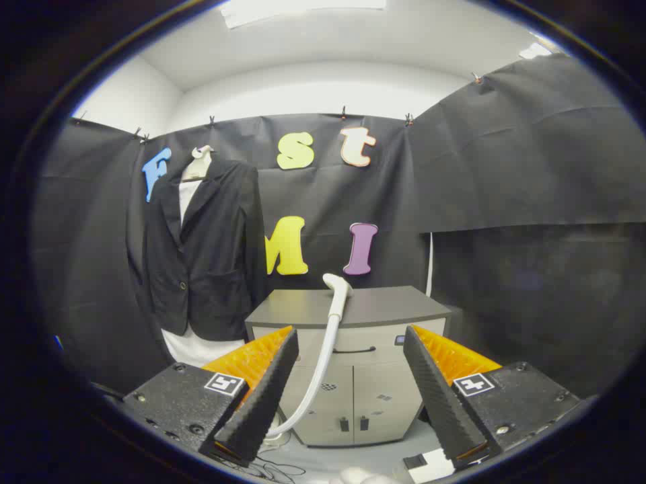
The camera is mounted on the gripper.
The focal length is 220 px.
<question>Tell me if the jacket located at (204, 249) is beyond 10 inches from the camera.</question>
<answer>Yes</answer>
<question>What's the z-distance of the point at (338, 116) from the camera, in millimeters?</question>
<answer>~1100 millimeters</answer>
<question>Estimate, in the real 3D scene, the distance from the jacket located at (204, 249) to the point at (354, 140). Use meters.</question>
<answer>~0.97 meters</answer>
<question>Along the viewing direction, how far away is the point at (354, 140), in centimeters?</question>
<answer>~110 centimeters</answer>
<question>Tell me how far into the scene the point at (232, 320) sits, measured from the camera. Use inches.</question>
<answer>~25 inches</answer>
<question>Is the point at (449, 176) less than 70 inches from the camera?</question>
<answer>Yes</answer>
